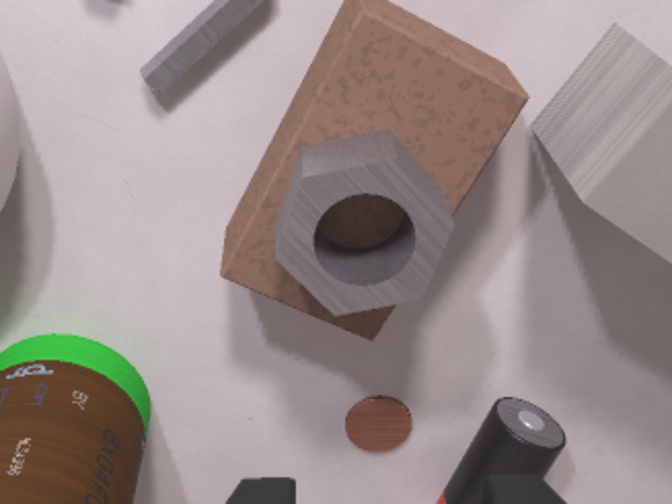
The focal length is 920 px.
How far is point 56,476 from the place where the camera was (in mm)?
236

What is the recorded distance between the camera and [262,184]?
9.76 inches

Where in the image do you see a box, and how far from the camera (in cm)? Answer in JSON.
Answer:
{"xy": [364, 95], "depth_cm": 22.8}

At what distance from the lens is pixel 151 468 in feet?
1.043

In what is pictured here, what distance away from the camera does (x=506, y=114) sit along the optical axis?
0.232m

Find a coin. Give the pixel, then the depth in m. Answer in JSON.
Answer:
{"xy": [379, 422], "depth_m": 0.311}

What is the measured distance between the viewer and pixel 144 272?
0.283 m

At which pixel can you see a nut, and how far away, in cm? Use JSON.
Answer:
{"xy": [375, 264], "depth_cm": 23.8}

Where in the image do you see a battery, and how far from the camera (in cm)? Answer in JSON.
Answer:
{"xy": [494, 451], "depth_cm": 29.5}

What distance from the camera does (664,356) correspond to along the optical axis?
30.7 cm

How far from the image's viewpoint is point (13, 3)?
0.245m
